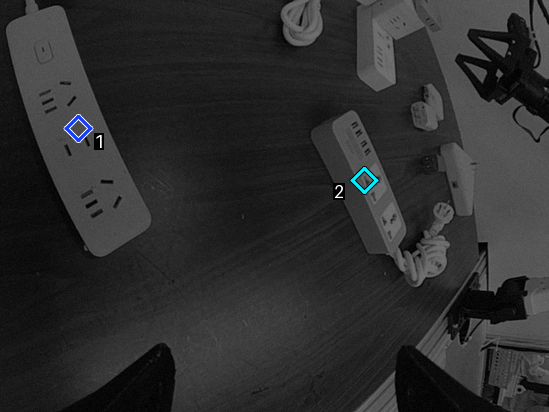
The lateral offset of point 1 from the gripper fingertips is 12 cm to the left.
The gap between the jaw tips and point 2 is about 22 cm.
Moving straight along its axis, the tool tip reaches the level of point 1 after 8 cm.
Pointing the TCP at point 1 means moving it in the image up.
